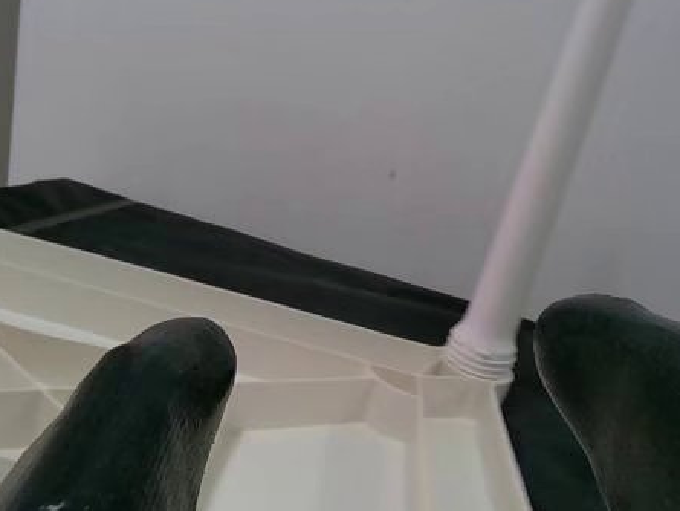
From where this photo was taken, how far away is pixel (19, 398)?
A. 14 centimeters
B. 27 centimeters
B
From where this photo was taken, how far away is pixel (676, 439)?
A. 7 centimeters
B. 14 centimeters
A
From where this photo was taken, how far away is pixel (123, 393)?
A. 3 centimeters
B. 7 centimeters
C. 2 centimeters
B
